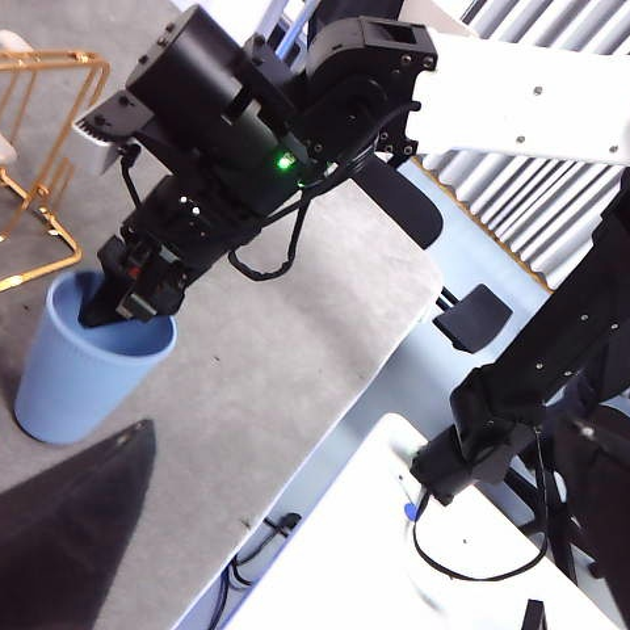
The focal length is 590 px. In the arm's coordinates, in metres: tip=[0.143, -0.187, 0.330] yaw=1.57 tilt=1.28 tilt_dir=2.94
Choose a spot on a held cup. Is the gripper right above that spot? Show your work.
Held cup: pixel (78, 379)
Going straight down, the gripper lands: below the image
Error right in the image ≈ -0.051 m
Error up in the image ≈ 0.171 m
Image right, in the arm's axes = (cos(yaw), sin(yaw)) = (cos(1.57), sin(1.57)) = (0.001, 1.000)
Image up, in the arm's axes = (-sin(yaw), cos(yaw)) = (-1.000, 0.001)
Move = error right × image right + error up × image up = -0.051 × (0.001, 1.000) + 0.171 × (-1.000, 0.001) = (-0.171, -0.051) m
New position = tip + move = (0.143, -0.187) + (-0.171, -0.051) = (-0.028, -0.238) m
Length of the move = √((-0.171)² + (-0.051)²) = 0.178 m
Lined up (within 0.02 m)? 0.178 ≥ 0.02, so no
